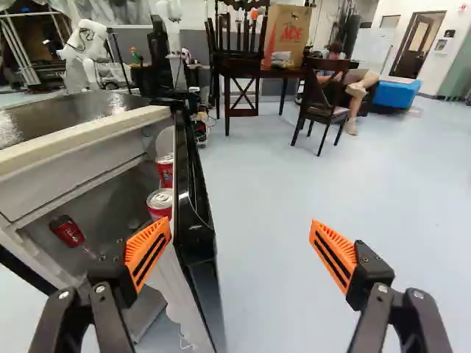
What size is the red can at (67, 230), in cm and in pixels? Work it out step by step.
Real size ≈ 11.0 cm
Opposite edges: (55, 218), (80, 244)
Size in pixels = √((80 − 55)² + (244 − 218)²) = 36 px
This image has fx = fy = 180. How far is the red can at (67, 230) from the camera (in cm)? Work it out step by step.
Distance from the camera = focal length × real size / size in pixels = 180 × 11.0 / 36 = 55.0 cm
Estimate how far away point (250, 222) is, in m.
1.180
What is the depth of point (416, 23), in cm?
454.2
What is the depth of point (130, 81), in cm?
209.1
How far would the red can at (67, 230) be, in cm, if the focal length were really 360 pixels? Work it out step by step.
Distance from the camera = focal length × real size / size in pixels = 360 × 11.0 / 36 = 110.0 cm
